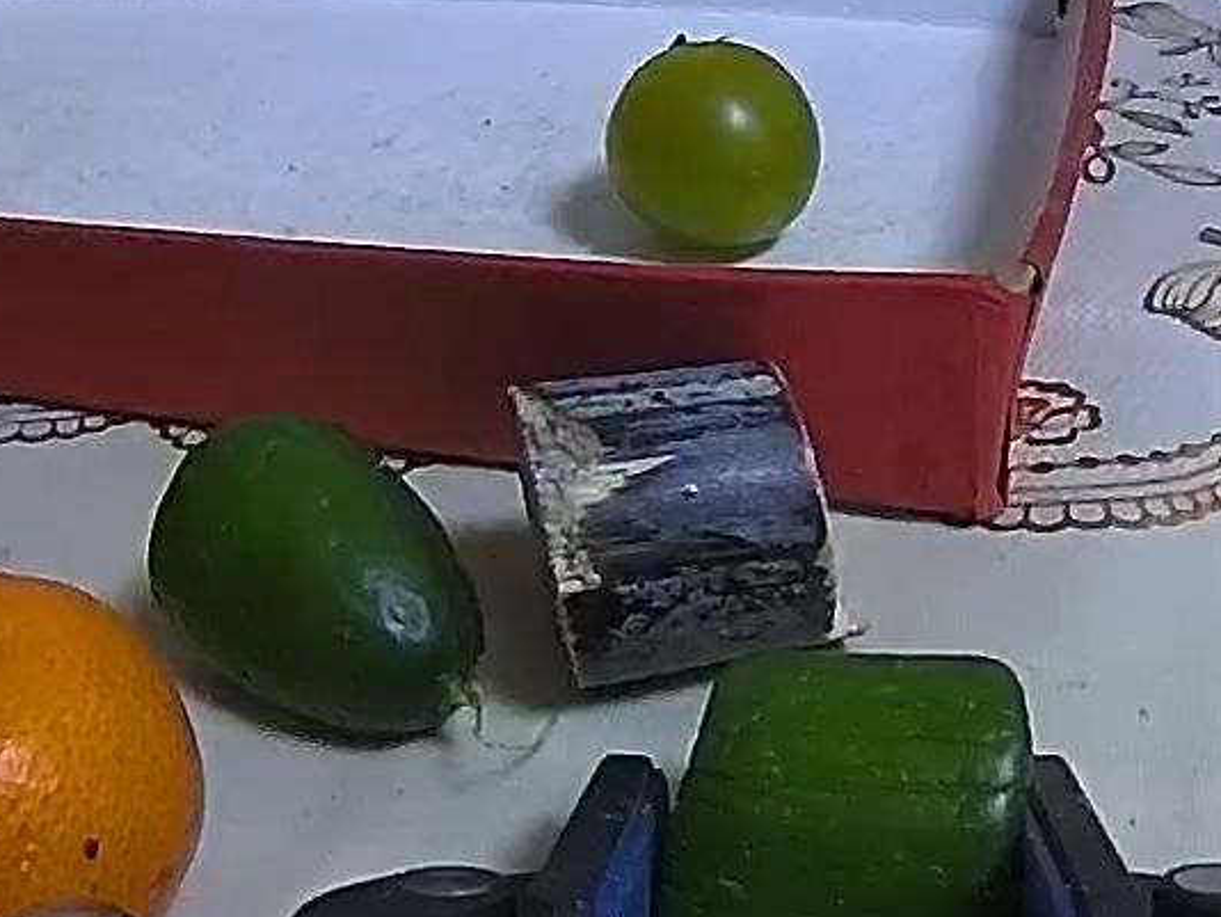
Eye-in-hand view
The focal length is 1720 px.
Q: Suppose a laser rangefinder on the camera measures both. Which reflection returns sooner, the dark bark-covered cylinder located at (680, 517) or the green round fruit located at (714, 147)?
A: the dark bark-covered cylinder
Q: Is pulling the dark bark-covered cylinder located at (680, 517) to the left in the photo a way to move it away from the dark green oval fruit located at (314, 575)?
A: no
Q: Supposing the image were spun a quarter turn twice, would the dark green oval fruit located at (314, 575) lie to the left or right of the green round fruit located at (714, 147)?
A: right
Q: When handing tools across in bottom-to-top image order, which of the dark green oval fruit located at (314, 575) or the green round fruit located at (714, 147) passes over first?
A: the dark green oval fruit
